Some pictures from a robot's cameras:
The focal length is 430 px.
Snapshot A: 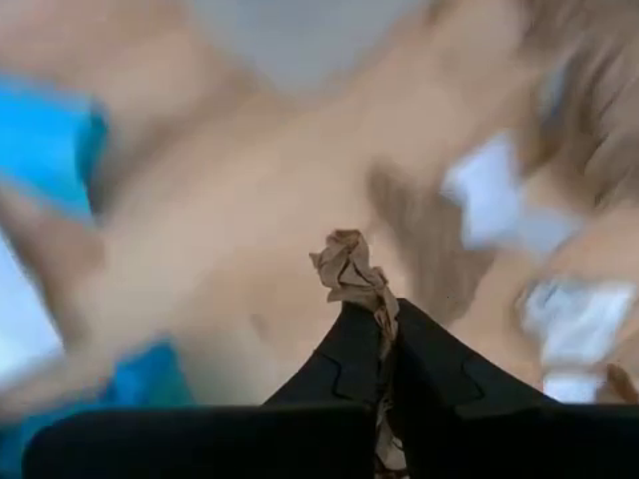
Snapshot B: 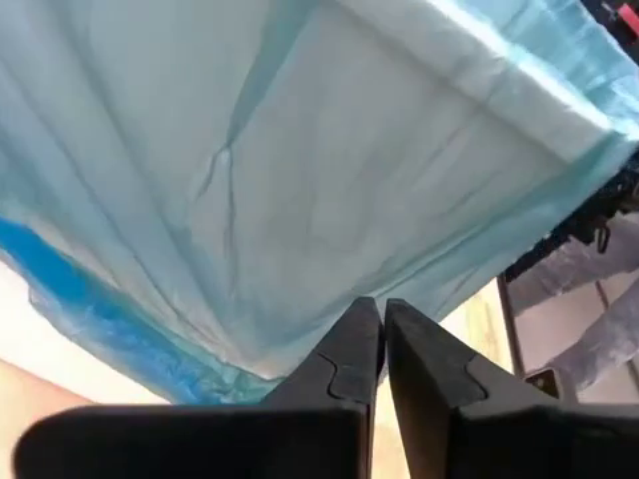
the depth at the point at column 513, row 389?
About 60 mm.
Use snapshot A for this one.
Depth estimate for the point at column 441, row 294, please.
Depth: 297 mm.
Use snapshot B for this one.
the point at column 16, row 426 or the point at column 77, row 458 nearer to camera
the point at column 77, row 458
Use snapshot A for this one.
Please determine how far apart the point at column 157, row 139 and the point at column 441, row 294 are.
Around 224 mm.
